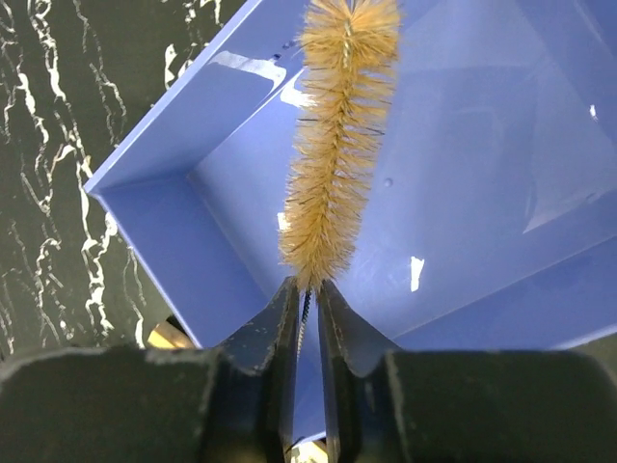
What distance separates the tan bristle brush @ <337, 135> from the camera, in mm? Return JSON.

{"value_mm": 111}

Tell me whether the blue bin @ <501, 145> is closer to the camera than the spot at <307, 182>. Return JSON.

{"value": false}

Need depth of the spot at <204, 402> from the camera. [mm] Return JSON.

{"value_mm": 37}

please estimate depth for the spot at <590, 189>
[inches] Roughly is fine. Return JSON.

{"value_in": 7}

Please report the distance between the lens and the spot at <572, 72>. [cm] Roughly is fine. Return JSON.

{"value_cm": 16}

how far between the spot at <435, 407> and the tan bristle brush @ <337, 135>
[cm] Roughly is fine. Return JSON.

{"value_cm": 9}

